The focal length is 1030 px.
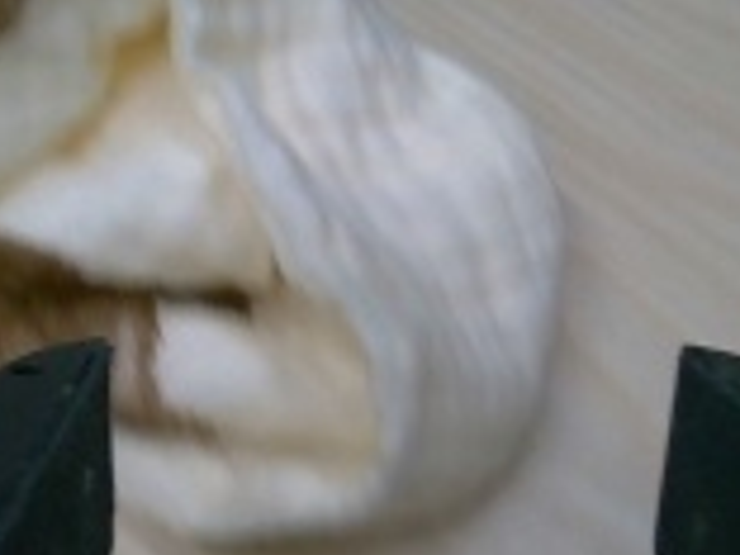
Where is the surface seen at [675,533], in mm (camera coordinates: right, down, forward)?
(29, 25, 100)

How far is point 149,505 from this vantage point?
0.162 metres

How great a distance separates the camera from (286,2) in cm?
16.6

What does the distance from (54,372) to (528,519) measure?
10.1 cm

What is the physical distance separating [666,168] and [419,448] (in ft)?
0.307

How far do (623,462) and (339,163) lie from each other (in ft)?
0.225

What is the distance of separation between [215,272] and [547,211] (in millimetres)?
59

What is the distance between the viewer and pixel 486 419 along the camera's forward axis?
0.542ft

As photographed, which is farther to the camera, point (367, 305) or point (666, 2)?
point (666, 2)

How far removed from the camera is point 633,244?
0.204 metres

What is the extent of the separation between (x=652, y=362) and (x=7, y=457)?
0.453ft

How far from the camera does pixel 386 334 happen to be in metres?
0.150

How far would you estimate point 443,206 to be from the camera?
0.560 feet

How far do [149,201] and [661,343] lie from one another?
95 mm

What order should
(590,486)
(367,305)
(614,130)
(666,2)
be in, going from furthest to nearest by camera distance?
(666,2)
(614,130)
(590,486)
(367,305)

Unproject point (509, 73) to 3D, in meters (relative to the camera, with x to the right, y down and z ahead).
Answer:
(0.030, -0.044, 0.233)

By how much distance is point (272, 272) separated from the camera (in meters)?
0.159

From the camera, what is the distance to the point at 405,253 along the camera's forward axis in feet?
0.537

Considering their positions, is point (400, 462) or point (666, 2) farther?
point (666, 2)

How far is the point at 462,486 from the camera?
0.544 ft

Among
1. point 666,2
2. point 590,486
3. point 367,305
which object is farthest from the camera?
point 666,2

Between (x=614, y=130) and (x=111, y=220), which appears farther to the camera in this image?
(x=614, y=130)

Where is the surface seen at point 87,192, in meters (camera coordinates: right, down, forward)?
(-0.044, -0.013, 0.158)
